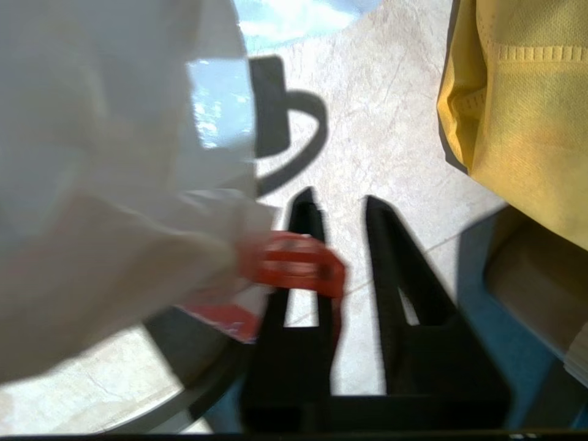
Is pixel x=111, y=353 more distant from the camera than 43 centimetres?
Nope.
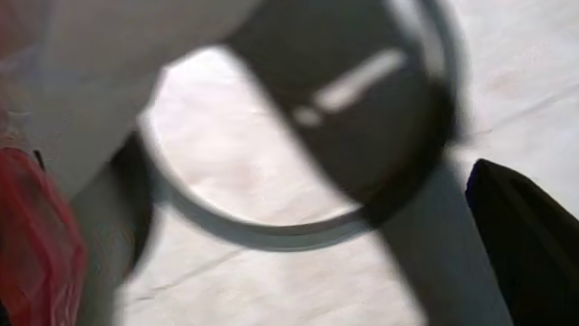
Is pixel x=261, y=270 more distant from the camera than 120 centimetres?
Nope.
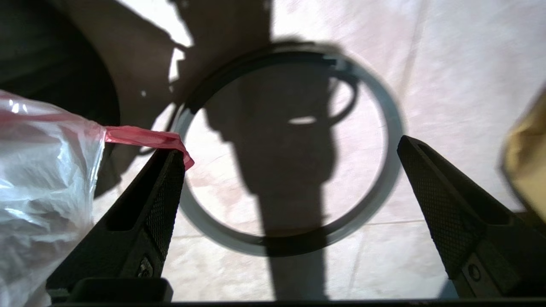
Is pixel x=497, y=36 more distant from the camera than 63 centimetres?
Nope.
